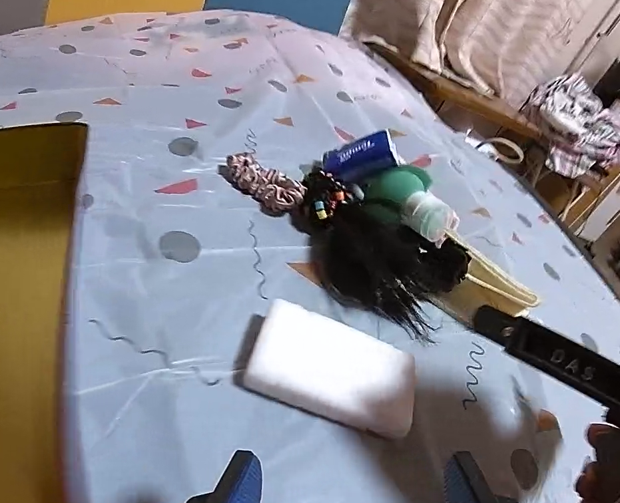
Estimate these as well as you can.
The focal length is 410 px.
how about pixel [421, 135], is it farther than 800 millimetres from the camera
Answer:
no
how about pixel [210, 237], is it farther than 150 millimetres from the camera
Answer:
yes
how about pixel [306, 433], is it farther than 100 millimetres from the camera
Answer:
yes
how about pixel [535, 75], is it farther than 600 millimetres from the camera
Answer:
yes
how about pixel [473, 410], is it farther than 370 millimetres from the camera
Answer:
no
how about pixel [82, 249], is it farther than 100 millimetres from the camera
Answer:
yes
